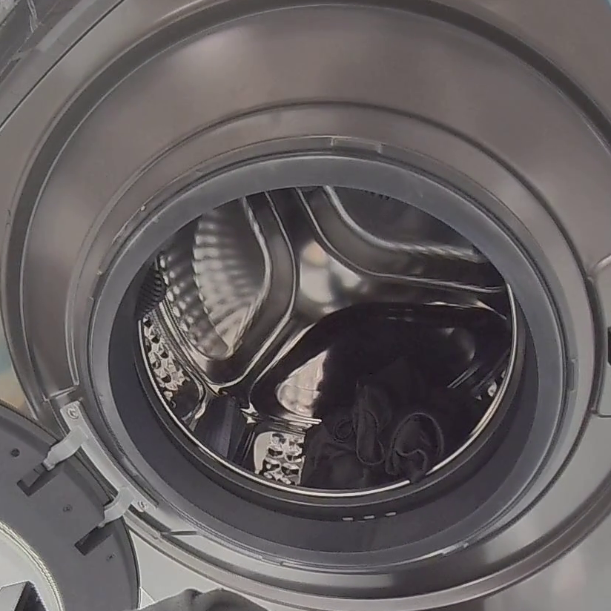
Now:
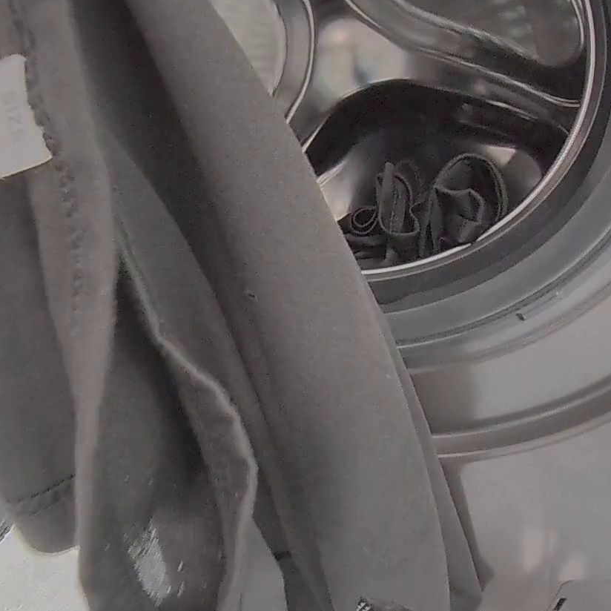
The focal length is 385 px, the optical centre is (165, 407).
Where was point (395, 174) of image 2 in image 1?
[366, 409]
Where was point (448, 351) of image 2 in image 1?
[405, 567]
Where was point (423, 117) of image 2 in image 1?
[383, 318]
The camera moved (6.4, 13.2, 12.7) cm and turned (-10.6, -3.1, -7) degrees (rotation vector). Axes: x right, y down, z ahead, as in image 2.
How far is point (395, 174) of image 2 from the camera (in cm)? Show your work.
In image 1: (366, 409)
Lens distortion: too large to triangulate
Estimated depth ≈ 22.5 cm
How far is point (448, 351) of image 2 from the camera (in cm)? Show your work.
In image 1: (405, 567)
Lens distortion: too large to triangulate
Estimated depth ≈ 15.9 cm
